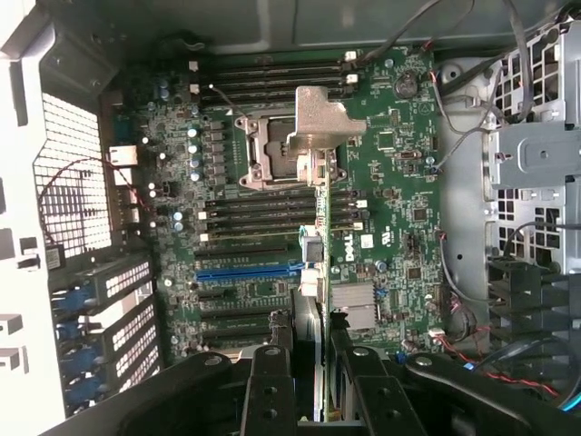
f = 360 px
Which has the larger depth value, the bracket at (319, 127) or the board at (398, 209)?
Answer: The board
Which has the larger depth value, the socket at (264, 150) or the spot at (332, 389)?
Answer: The socket at (264, 150)
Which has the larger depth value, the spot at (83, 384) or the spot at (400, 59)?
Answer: The spot at (400, 59)
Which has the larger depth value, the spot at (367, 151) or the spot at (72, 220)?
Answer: The spot at (367, 151)
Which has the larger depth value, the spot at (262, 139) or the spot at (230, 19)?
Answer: The spot at (262, 139)
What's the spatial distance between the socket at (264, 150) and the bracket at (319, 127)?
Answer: Approximately 8.8 in
